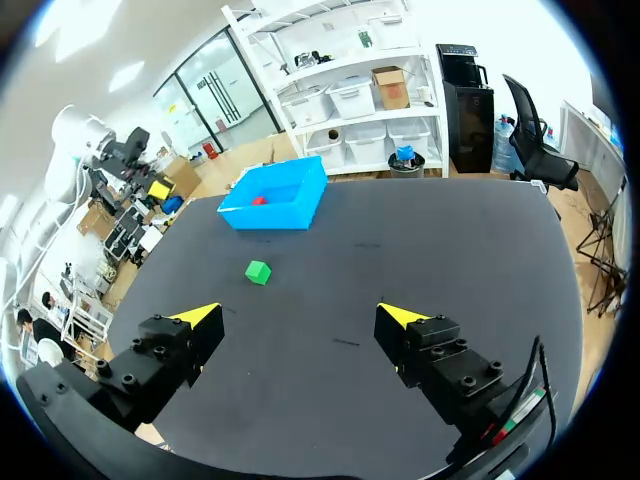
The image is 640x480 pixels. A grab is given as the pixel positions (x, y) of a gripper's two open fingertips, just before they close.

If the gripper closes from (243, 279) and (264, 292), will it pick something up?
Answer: No

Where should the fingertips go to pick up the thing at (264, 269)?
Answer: [[252, 292], [269, 259]]

